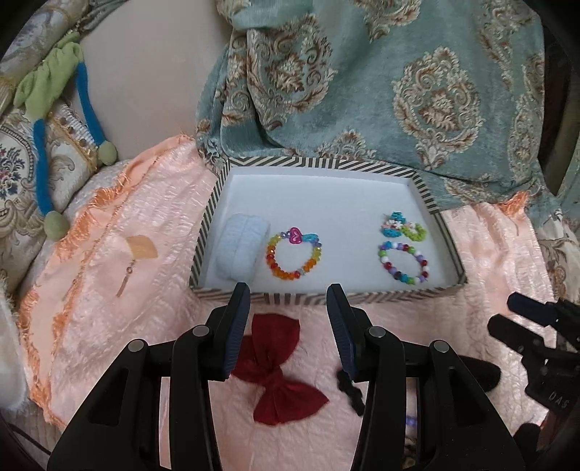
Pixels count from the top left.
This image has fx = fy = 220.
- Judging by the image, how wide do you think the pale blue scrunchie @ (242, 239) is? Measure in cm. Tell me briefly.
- Best guess: 4.8 cm.
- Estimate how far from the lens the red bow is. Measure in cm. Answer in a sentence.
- The camera is 15.5 cm from the red bow.
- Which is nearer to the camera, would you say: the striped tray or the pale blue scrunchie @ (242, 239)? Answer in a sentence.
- The nearer one is the pale blue scrunchie.
